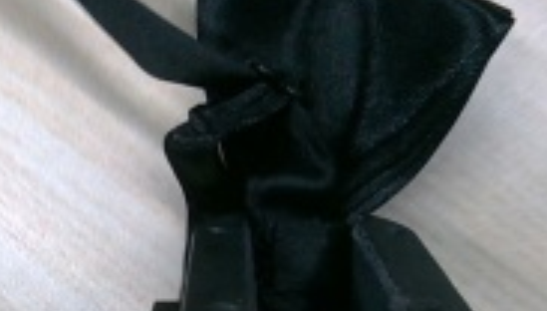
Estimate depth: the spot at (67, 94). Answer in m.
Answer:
0.126
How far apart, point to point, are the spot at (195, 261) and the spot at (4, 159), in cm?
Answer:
5.9
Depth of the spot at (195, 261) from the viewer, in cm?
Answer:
8.6
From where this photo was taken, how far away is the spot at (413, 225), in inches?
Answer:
4.8
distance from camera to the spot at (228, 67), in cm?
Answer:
9.9
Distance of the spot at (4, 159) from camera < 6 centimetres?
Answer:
no
